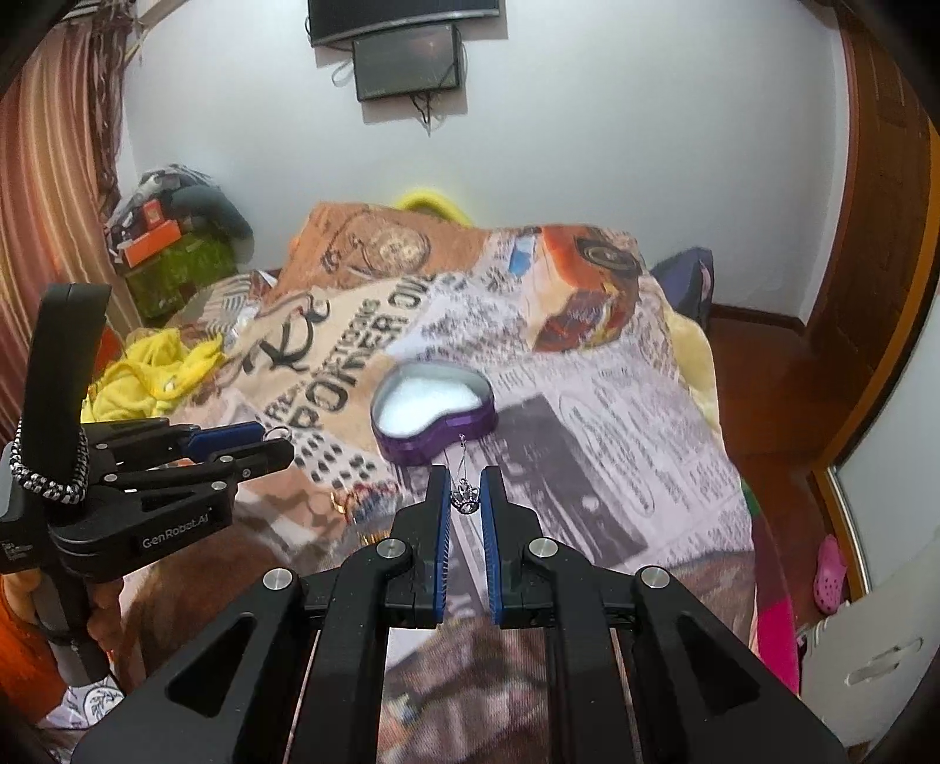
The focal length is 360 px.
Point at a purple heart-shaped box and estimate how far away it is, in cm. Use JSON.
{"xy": [409, 449], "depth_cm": 26.5}
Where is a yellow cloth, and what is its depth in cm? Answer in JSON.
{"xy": [158, 369], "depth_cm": 51.8}
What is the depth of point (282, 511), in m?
0.23
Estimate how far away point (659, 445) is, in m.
0.26
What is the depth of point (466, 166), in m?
1.23
